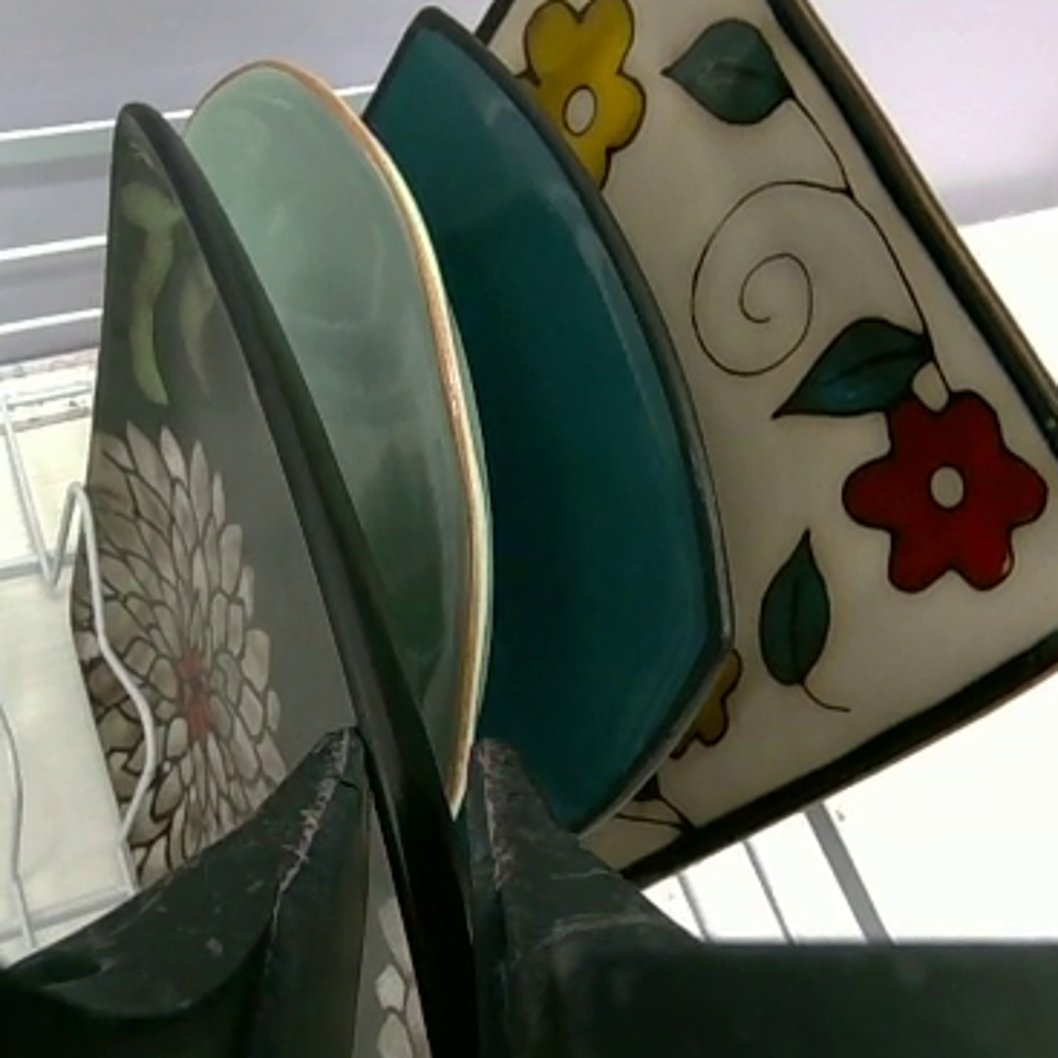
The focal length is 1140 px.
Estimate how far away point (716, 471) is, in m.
0.258
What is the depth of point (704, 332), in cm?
25.8
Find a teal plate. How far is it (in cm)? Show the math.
Position in the image: (609, 618)
Opposite edges: (492, 57), (631, 790)
Size in the image = √((631 - 492)² + (790 - 57)²) = 746 px
Physical size ≈ 15.5 cm
Distance from the camera = focal length · physical size / size in the image = 1140 · 15.5 / 746 = 23.7 cm
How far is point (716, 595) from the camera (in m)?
0.205
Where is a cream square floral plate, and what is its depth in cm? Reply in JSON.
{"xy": [935, 540], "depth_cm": 21.6}
